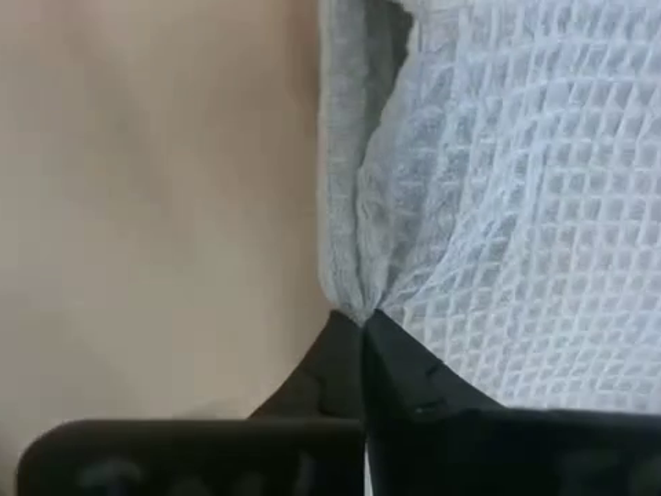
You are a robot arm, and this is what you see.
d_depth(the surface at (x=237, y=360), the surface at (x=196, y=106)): 3.7 cm
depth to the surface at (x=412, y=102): 11.1 cm
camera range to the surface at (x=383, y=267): 12.2 cm
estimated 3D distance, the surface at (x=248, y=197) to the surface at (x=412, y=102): 5.0 cm
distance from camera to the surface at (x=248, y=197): 12.4 cm
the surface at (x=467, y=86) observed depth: 11.3 cm
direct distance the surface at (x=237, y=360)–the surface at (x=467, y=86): 10.8 cm
